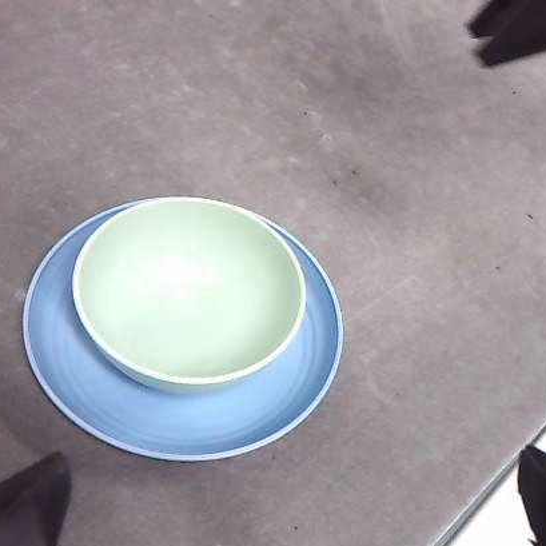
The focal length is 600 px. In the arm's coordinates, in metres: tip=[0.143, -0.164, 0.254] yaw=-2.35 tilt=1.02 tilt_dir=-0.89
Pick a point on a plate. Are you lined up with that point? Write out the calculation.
Plate: pixel (195, 430)
Where the gripper would land, going straight down: below the picture
Gap right in the picture: about -0.024 m
Gap up in the picture: about 0.118 m
Picture right, in the arm's axes = (cos(yaw), sin(yaw)) = (cos(-2.35), sin(-2.35)) = (-0.703, -0.711)
Picture up, in the arm's axes = (-sin(yaw), cos(yaw)) = (0.711, -0.703)
Move = gap right * picture right + gap up * picture up = -0.024 * (-0.703, -0.711) + 0.118 * (0.711, -0.703) = (0.101, -0.066) m
Target = tip + move = (0.143, -0.164) + (0.101, -0.066) = (0.244, -0.230) m
Length of the move = sqrt(0.101^2 + (-0.066)^2) = 0.121 m
Lined up (within 0.02 m)? 0.121 >= 0.02, so no
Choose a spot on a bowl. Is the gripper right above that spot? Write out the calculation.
Bowl: pixel (187, 286)
Where the gripper would land, going straight down: below the picture
Gap right in the picture: about -0.040 m
Gap up in the picture: about 0.225 m
Picture right, in the arm's axes = (cos(yaw), sin(yaw)) = (cos(-2.35), sin(-2.35)) = (-0.703, -0.711)
Picture up, in the arm's axes = (-sin(yaw), cos(yaw)) = (0.711, -0.703)
Move = gap right * picture right + gap up * picture up = -0.040 * (-0.703, -0.711) + 0.225 * (0.711, -0.703) = (0.188, -0.130) m
Target = tip + move = (0.143, -0.164) + (0.188, -0.130) = (0.331, -0.294) m
Length of the move = sqrt(0.188^2 + (-0.130)^2) = 0.229 m
Lined up (within 0.02 m)? 0.229 >= 0.02, so no
